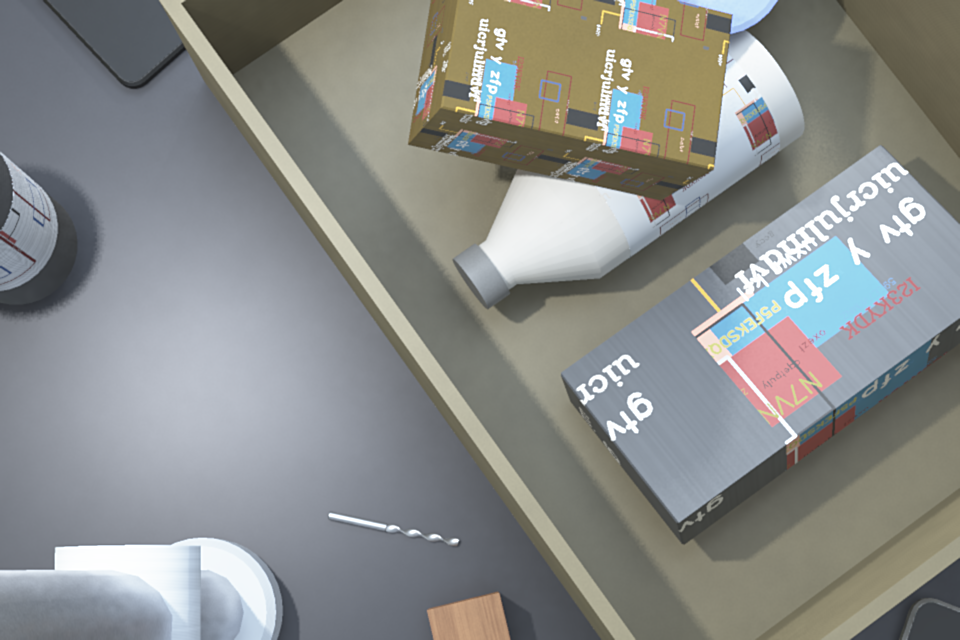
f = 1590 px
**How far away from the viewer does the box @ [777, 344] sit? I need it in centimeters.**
75.2 centimeters

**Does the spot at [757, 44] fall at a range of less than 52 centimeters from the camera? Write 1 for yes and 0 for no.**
0

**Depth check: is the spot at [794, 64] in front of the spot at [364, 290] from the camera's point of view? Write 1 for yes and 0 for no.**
0

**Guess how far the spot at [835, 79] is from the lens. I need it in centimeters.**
82.5 centimeters

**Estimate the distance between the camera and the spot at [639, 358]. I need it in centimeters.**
76.1 centimeters

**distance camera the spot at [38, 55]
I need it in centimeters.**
82.9 centimeters

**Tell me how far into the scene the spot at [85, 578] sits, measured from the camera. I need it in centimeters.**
50.1 centimeters

